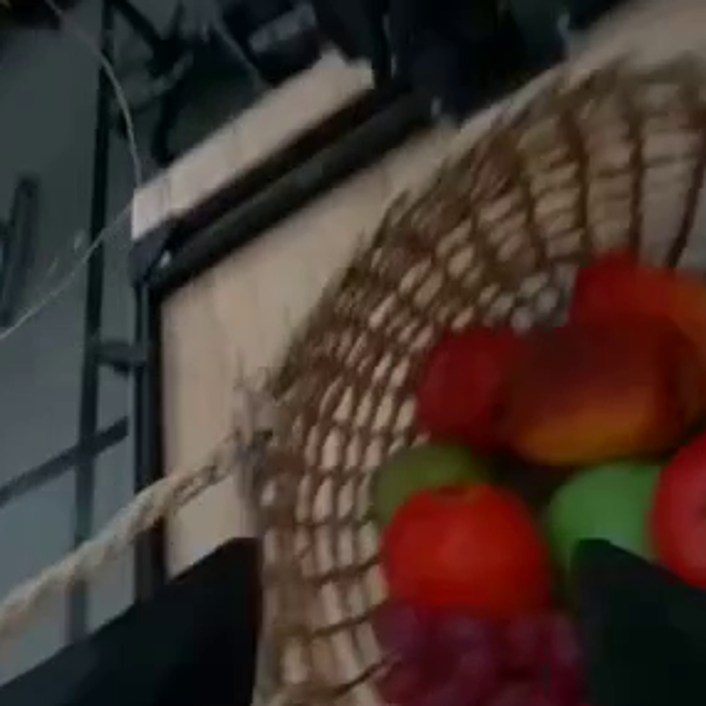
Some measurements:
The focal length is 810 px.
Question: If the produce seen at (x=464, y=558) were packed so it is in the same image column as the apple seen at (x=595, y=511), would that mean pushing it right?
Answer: yes

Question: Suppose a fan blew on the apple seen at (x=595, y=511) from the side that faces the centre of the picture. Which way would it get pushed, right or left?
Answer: right

